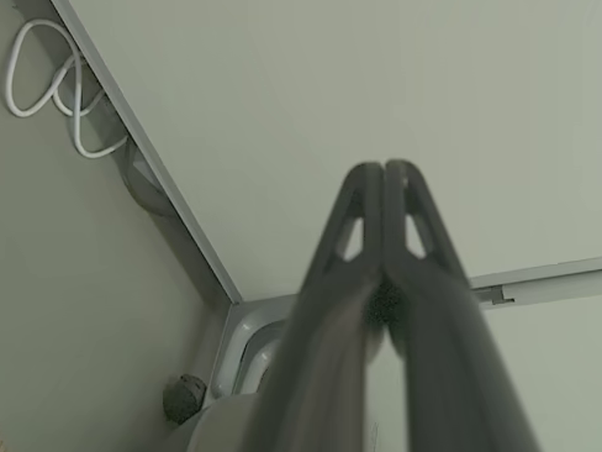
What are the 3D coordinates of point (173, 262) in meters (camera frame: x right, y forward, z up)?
(-0.197, 1.019, -0.054)

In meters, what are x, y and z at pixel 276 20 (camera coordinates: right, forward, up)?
(-0.029, 0.708, 0.245)

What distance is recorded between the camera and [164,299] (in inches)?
38.64

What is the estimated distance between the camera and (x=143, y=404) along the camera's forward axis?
907mm

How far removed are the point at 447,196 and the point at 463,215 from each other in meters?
0.047

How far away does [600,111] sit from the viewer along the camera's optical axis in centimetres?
70.4

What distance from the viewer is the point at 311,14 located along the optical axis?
0.695 meters

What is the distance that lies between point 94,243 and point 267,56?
344 mm

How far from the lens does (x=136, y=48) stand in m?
0.771

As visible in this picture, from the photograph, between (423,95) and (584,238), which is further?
(584,238)

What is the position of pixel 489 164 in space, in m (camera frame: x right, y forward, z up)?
(0.254, 0.786, 0.081)

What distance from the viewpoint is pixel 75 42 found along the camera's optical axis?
855 millimetres

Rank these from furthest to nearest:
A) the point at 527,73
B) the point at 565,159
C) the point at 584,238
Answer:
the point at 584,238
the point at 565,159
the point at 527,73

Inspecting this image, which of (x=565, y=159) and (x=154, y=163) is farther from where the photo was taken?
(x=154, y=163)

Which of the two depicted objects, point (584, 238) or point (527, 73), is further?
point (584, 238)

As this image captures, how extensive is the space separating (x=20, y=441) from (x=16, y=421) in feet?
0.067

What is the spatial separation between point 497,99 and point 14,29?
0.606 meters

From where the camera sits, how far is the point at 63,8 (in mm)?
749

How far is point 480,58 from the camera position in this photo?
68.9cm

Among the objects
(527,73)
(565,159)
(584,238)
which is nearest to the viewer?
(527,73)

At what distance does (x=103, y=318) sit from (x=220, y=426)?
0.214 meters

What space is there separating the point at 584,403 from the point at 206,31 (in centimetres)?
89.5

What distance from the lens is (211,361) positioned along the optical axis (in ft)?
3.542
